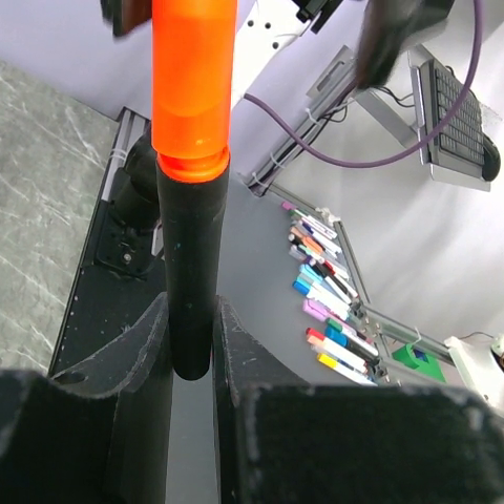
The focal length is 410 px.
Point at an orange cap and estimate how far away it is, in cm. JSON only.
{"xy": [194, 30], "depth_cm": 6.7}
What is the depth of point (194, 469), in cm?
40.0
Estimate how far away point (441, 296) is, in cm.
131.1
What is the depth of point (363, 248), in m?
1.161
